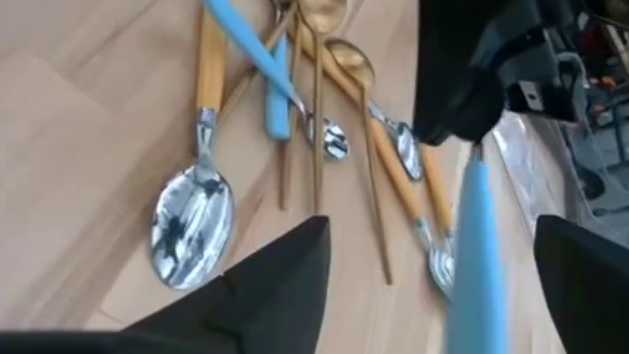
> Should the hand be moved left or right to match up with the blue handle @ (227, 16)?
Left.
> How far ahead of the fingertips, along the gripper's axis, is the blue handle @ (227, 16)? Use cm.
About 19.0 cm.
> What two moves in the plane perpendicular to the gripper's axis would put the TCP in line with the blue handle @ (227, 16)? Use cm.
10.4 cm left / 3.1 cm up.
